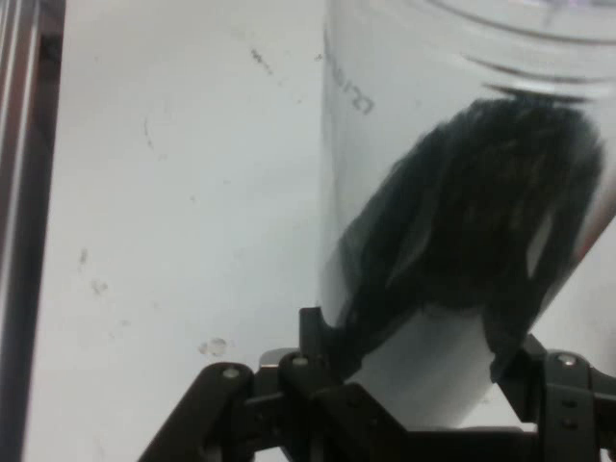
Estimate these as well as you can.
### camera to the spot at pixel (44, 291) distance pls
46.8 centimetres

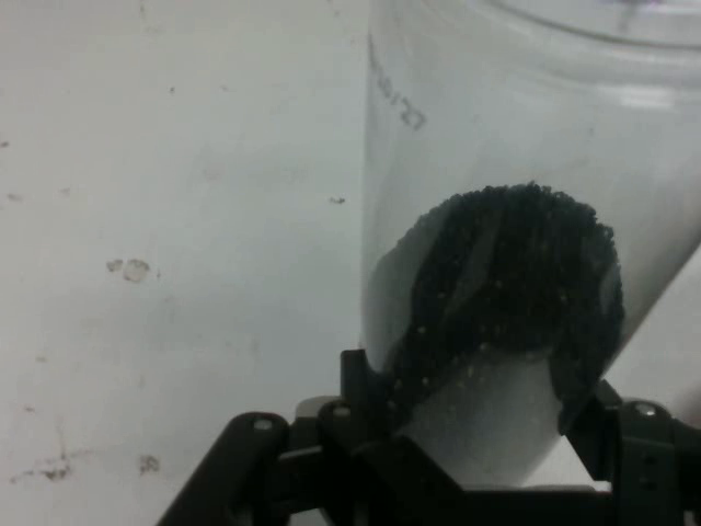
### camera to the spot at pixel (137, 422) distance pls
26.8 centimetres

